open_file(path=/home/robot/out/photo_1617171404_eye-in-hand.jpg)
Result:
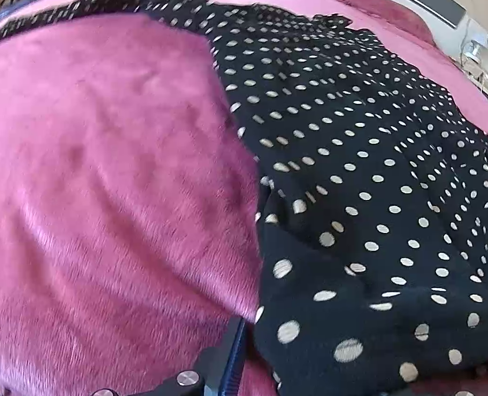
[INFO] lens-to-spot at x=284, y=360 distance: 7.9cm.
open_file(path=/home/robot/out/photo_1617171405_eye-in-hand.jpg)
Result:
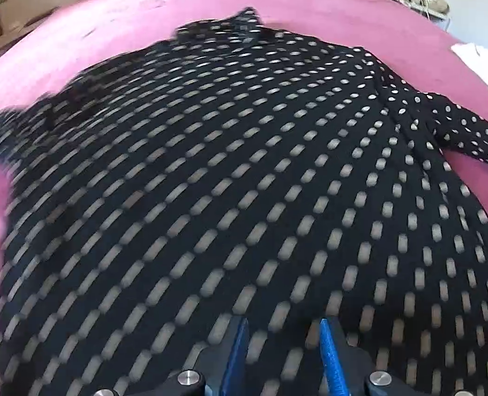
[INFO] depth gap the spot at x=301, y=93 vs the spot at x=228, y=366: 20.6cm.
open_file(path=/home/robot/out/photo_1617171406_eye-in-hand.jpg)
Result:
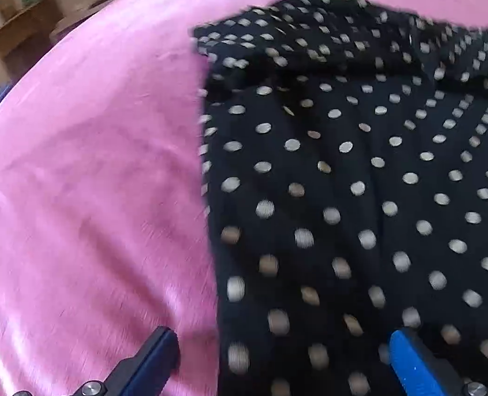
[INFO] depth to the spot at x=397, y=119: 15.9cm.
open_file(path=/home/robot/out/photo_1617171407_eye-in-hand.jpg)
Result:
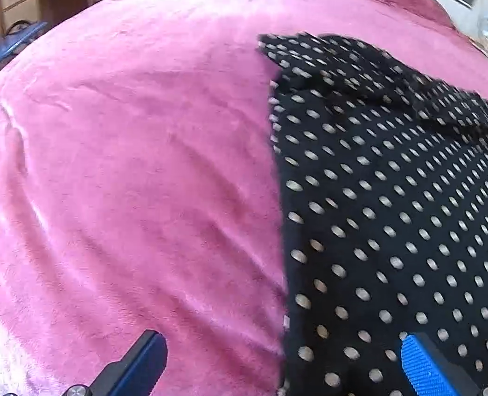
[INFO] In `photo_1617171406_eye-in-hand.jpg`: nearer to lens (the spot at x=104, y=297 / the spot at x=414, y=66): The spot at x=104, y=297.
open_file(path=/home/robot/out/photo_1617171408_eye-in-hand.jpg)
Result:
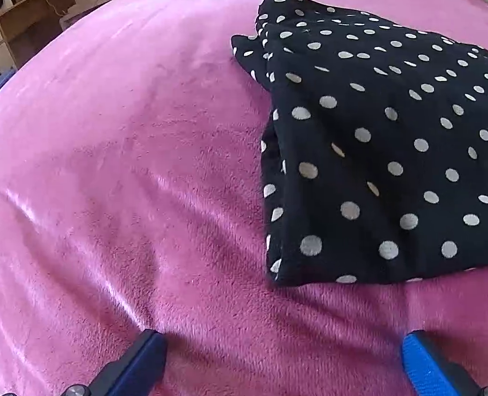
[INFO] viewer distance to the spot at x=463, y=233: 11.5cm.
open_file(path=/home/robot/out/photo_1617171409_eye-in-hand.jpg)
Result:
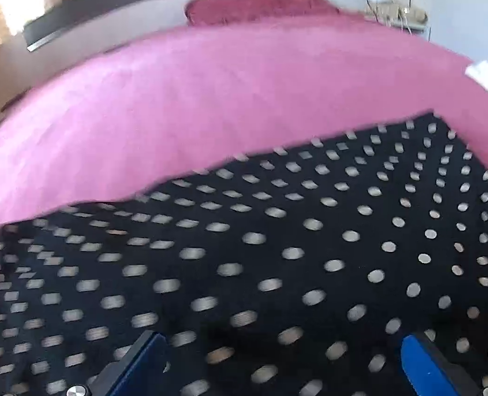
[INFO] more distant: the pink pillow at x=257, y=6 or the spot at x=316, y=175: The pink pillow at x=257, y=6.
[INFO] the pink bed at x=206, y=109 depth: 40.4cm.
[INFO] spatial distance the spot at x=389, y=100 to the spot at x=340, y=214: 28.5cm.
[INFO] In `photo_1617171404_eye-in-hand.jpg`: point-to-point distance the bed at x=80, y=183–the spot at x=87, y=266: 4.8cm.
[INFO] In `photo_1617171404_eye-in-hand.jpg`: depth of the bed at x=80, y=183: 13.2cm.
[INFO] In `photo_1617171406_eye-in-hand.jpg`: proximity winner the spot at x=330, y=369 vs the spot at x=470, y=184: The spot at x=330, y=369.
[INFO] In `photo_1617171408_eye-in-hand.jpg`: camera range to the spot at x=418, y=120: 14.8cm.
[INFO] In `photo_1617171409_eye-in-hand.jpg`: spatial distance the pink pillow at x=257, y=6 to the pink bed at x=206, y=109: 107.2cm.
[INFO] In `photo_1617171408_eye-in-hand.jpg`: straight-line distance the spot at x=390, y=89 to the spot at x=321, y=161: 7.6cm.
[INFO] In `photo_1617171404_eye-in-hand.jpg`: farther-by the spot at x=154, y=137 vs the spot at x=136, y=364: 7.2cm.
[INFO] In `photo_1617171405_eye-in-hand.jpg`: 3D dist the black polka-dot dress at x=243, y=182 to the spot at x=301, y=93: 14.2cm.
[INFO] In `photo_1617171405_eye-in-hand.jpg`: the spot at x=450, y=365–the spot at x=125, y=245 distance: 21.3cm.
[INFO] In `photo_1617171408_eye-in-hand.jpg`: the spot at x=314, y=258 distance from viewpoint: 12.0cm.
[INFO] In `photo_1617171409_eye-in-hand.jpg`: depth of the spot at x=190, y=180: 23.4cm.
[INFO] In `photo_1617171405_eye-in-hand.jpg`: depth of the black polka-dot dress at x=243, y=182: 19.7cm.
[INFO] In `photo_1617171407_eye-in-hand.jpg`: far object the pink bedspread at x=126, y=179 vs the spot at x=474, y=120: The spot at x=474, y=120.
